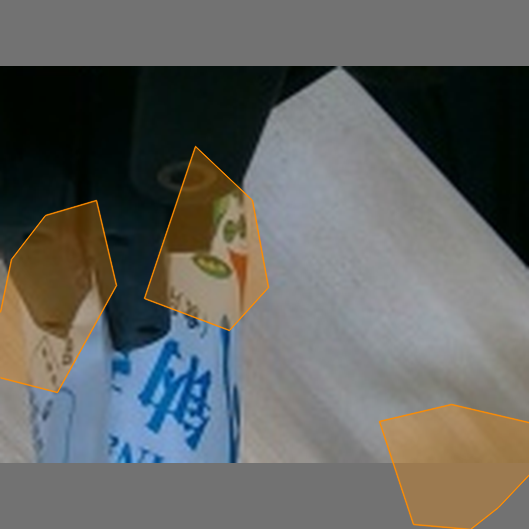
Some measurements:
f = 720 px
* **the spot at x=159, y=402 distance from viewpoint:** 11.2 centimetres.
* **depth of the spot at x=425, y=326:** 27.4 centimetres.
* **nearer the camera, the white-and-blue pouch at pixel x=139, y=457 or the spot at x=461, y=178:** The white-and-blue pouch at pixel x=139, y=457.
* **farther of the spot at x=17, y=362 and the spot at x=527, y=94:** The spot at x=527, y=94.
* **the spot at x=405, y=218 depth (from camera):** 27.7 centimetres.
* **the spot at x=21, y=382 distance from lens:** 24.5 centimetres.
